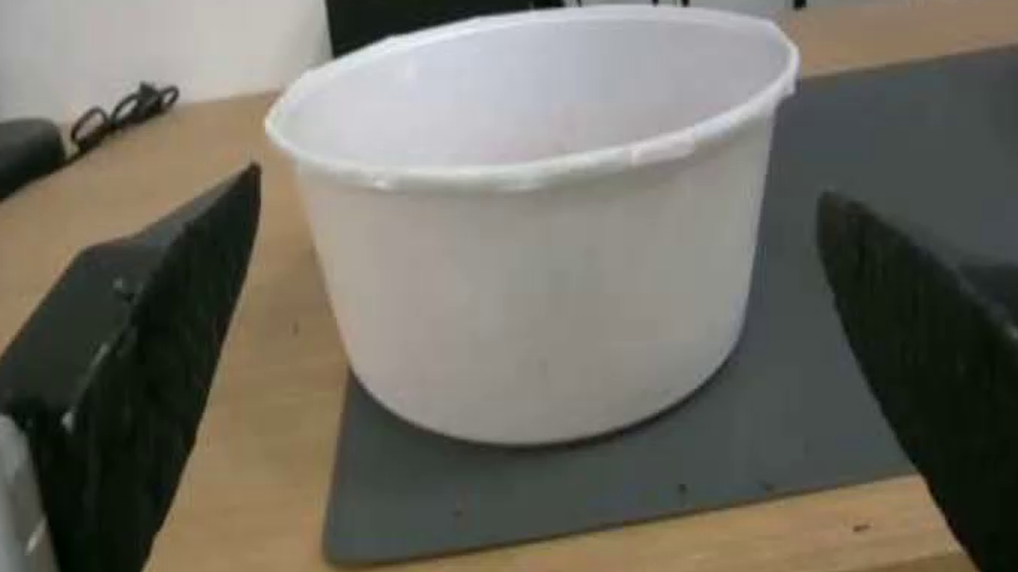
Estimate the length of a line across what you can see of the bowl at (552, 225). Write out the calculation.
Actual size ≈ 16.9 cm
Edge pixels: (318, 255), (761, 200)
Apparent size = √((761 − 318)² + (255 − 200)²) = 446 px
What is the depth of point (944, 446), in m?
0.093
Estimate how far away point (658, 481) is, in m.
0.250
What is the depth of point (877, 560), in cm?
21.6
